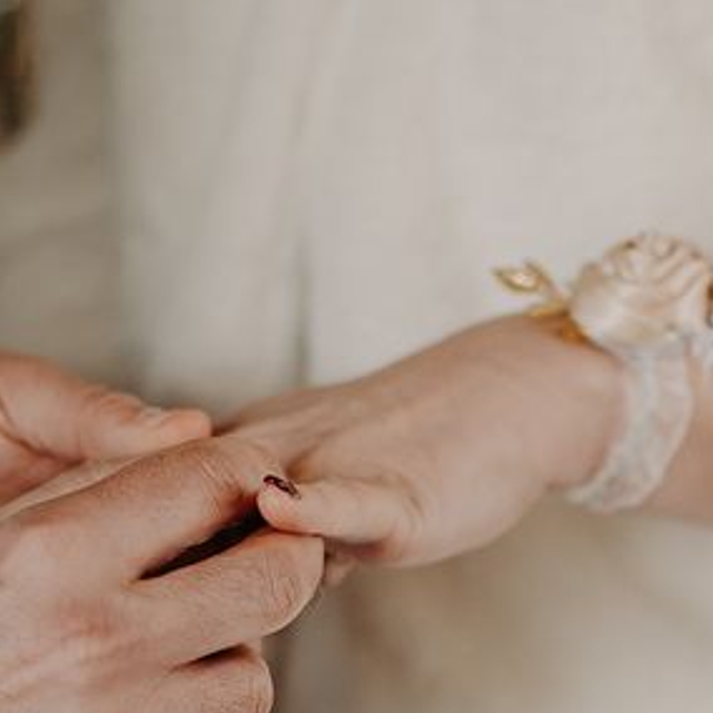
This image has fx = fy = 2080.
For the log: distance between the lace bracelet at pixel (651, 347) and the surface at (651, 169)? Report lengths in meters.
0.075

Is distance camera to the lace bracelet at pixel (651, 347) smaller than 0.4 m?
no

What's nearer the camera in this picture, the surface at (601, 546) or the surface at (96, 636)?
surface at (96, 636)

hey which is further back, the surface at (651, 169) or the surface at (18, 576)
surface at (651, 169)

